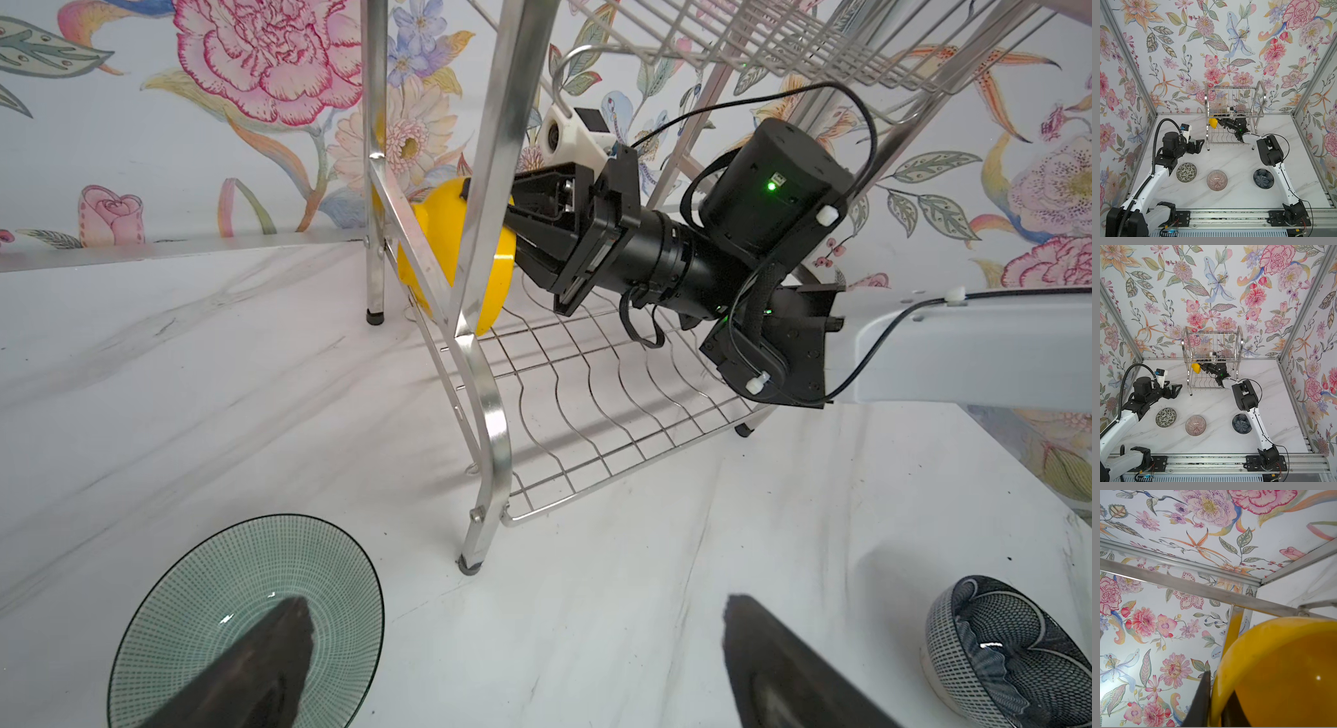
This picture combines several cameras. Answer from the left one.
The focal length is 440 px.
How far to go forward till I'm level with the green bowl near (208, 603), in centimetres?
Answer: Around 9.4 cm forward.
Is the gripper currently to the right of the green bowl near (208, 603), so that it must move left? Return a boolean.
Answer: true
